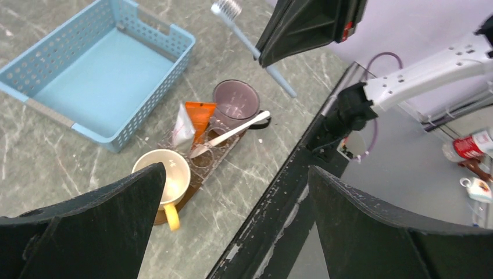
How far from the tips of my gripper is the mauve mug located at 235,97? 387 millimetres
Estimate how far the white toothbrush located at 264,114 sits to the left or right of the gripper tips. right by 33 millimetres
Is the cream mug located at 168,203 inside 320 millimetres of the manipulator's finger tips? yes
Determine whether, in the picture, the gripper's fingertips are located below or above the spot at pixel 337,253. above
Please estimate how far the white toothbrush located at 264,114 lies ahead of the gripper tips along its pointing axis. 204 millimetres
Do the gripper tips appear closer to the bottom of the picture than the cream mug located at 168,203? no
